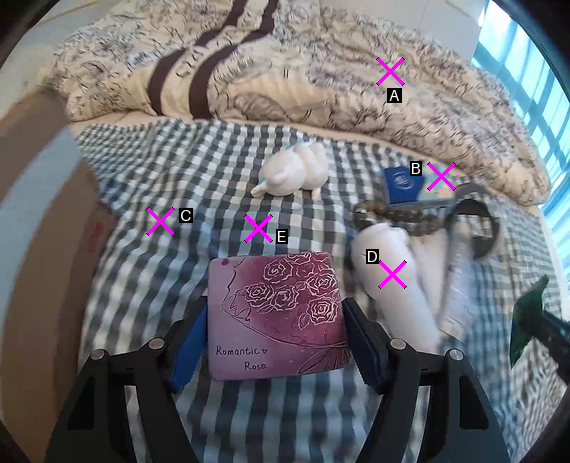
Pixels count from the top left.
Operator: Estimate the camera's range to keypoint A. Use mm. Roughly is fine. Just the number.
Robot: 303
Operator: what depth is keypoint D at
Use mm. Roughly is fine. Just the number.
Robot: 128
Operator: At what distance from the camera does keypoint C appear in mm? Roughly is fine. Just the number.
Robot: 173
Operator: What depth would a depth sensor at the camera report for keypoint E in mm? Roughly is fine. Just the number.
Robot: 174
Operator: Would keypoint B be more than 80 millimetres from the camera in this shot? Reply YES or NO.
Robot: YES
